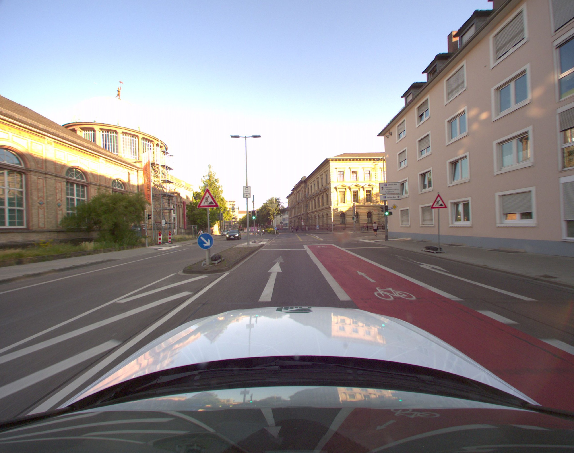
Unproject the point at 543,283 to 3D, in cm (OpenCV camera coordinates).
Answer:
(639, 146, 543)

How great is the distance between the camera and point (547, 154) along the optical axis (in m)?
8.74

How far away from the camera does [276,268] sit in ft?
25.5

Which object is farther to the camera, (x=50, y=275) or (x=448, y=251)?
(x=448, y=251)

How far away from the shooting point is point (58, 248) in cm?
1377

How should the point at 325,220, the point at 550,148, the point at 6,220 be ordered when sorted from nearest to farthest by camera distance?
the point at 550,148, the point at 6,220, the point at 325,220

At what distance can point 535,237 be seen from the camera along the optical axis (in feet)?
30.5

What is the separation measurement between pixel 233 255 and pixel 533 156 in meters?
14.1

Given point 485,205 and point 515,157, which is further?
point 485,205

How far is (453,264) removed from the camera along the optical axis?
8.12m

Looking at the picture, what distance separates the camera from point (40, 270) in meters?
9.49

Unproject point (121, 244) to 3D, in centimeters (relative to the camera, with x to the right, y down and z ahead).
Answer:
(-1459, 163, 1850)

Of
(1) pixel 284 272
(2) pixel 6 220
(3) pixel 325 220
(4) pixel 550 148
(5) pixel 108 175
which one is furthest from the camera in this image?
(3) pixel 325 220

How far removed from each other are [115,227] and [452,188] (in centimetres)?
2683

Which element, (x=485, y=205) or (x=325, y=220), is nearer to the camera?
(x=485, y=205)

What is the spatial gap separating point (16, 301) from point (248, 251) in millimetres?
8365

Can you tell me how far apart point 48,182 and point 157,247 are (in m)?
9.53

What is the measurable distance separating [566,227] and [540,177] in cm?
221

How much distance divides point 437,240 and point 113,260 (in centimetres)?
2137

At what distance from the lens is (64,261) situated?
39.5 ft

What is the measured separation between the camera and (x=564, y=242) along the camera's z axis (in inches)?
327

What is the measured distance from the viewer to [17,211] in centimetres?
1593

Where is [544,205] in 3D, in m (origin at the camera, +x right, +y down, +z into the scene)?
(10.53, -0.81, 8.91)
